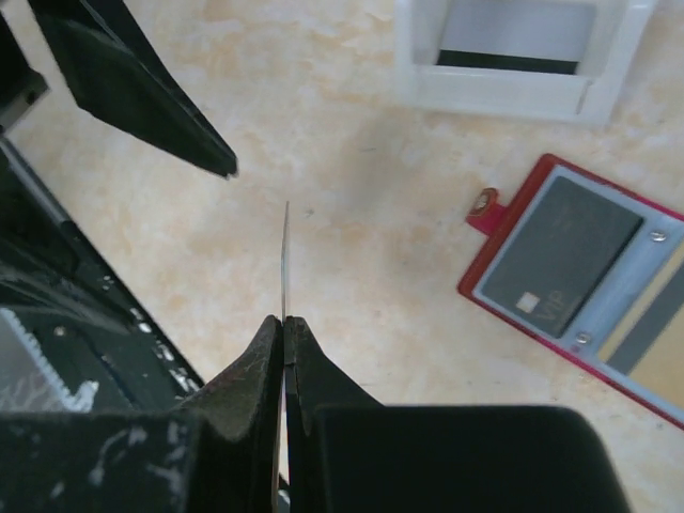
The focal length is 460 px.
Would a ruler show the black card @ (558, 257) as wider than 1.4 inches?
Answer:
yes
What's the biggest dimension of the black card @ (558, 257)? (Unit: inches)
Answer:
3.3
So how far away from us is the black card @ (558, 257) in this picture? (Unit: inches)
Answer:
10.9
